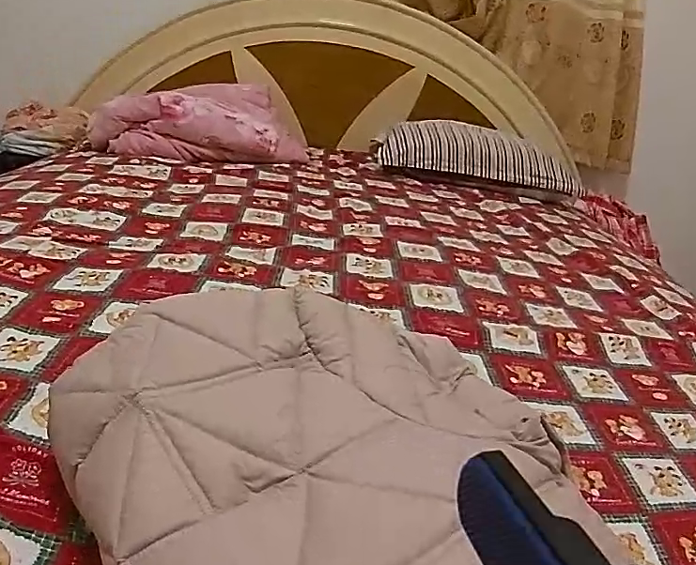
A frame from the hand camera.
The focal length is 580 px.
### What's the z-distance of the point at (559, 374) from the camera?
65.9 cm

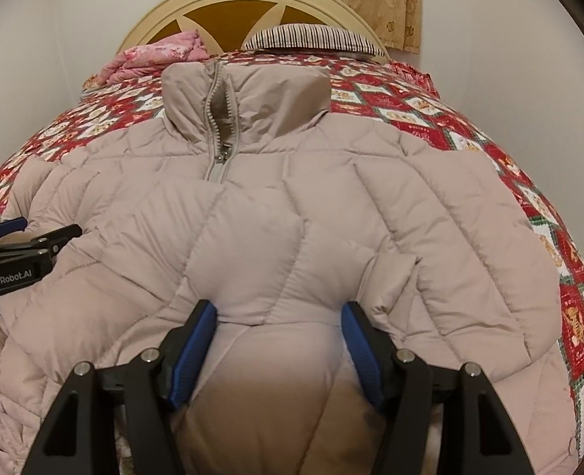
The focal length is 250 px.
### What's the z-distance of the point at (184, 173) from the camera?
16.7 cm

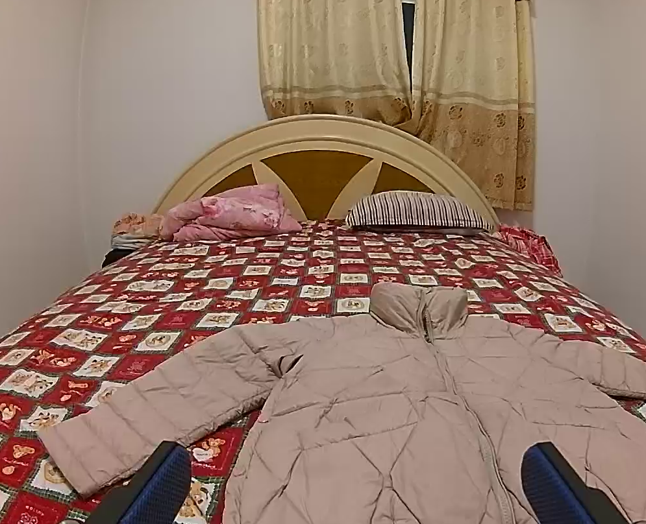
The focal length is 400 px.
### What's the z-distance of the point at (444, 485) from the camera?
27.3 cm

